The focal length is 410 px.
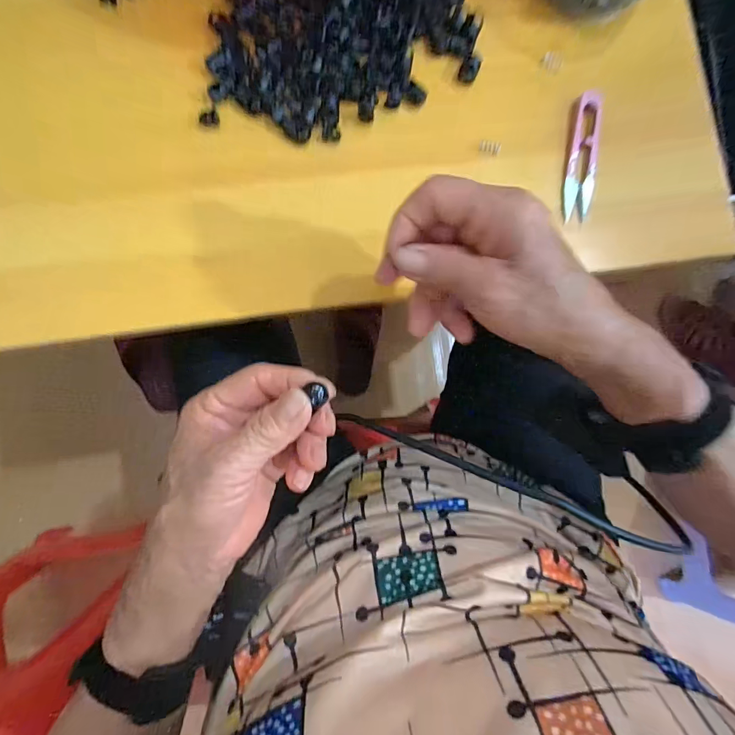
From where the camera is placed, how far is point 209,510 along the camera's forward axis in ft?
0.664

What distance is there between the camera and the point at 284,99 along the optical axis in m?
0.303

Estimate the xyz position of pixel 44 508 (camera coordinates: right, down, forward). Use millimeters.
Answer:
(-624, 272, 789)

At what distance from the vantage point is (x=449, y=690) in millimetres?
183

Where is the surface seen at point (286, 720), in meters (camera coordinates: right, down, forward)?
(-0.037, 0.160, 0.186)

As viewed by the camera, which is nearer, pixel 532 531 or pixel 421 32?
pixel 532 531

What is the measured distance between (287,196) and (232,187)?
0.041 m

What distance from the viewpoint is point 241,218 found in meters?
0.307

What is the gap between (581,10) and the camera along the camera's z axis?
324 millimetres

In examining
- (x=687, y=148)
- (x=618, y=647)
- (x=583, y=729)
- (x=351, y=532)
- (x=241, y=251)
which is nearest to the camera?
(x=583, y=729)

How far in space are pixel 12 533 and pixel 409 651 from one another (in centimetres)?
90.0

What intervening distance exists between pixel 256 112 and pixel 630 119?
365mm

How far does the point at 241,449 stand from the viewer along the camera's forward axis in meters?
0.202

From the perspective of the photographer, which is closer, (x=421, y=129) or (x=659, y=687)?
(x=659, y=687)

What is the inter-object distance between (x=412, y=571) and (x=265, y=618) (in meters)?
0.098

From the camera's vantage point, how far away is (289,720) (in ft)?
0.607

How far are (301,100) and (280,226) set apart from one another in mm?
93

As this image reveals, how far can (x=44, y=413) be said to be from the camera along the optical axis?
2.570 ft

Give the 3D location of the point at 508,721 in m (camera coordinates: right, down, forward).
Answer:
(0.058, 0.147, 0.169)

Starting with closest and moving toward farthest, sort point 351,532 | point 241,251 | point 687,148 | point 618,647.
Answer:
point 618,647
point 351,532
point 241,251
point 687,148

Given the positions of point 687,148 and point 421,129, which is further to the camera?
point 687,148

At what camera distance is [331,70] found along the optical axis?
0.304 meters

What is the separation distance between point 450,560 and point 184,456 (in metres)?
0.163
